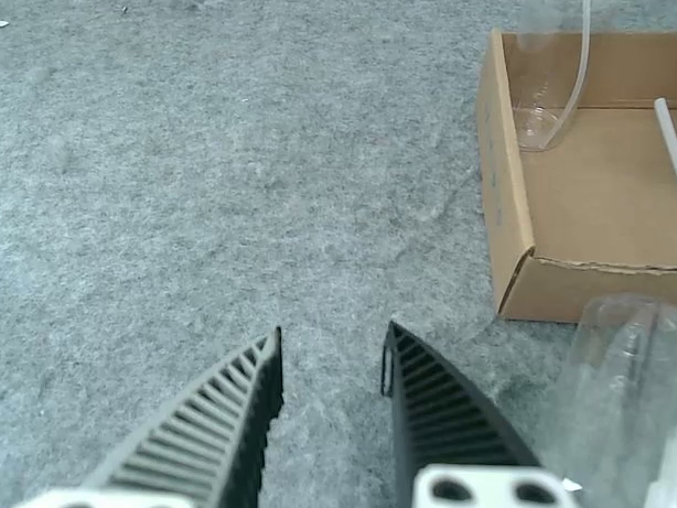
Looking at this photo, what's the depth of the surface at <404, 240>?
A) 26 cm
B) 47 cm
A
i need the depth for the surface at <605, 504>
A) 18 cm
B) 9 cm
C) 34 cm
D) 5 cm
A
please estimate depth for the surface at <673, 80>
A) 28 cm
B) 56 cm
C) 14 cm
A
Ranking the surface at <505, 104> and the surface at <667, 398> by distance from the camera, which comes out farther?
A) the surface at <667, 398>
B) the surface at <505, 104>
B
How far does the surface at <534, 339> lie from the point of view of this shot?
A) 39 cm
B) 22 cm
B
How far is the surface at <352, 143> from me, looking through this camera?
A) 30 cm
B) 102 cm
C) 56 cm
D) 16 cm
A
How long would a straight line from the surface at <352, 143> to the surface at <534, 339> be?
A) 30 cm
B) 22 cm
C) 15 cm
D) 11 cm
C
